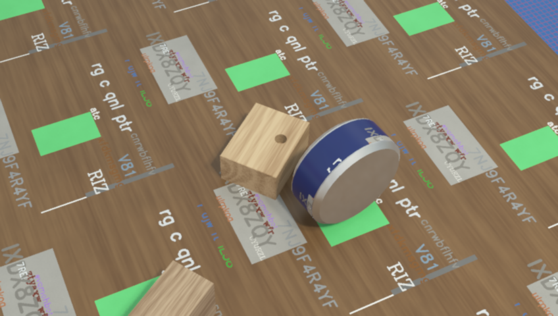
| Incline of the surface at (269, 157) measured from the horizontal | 0 degrees |
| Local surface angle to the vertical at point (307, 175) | 29 degrees |
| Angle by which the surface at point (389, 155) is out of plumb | 0 degrees |
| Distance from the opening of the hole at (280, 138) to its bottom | 1.1 cm |
